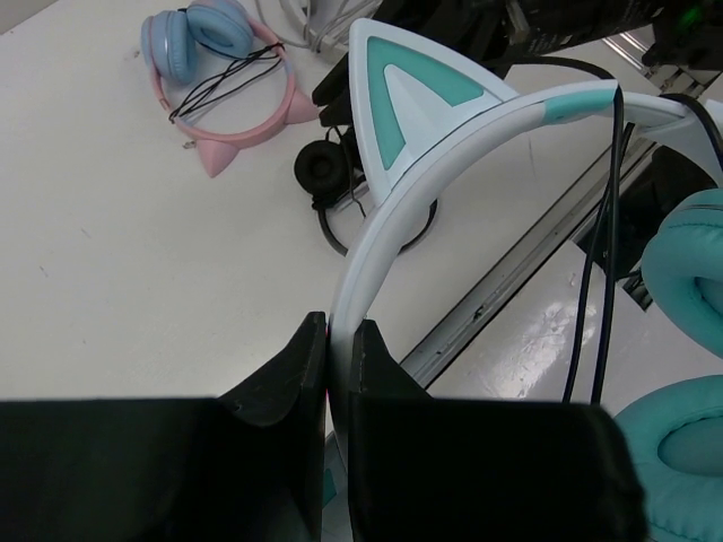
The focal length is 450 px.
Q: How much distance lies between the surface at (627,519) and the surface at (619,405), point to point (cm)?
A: Approximately 58.5 cm.
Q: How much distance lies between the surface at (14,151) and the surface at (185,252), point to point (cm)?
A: Approximately 26.4 cm.
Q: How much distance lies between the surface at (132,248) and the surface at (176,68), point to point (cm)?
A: Approximately 23.1 cm.
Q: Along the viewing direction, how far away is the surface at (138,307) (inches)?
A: Approximately 20.4 in.
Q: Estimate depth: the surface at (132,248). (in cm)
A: Approximately 53.6 cm.
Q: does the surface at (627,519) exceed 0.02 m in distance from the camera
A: Yep.
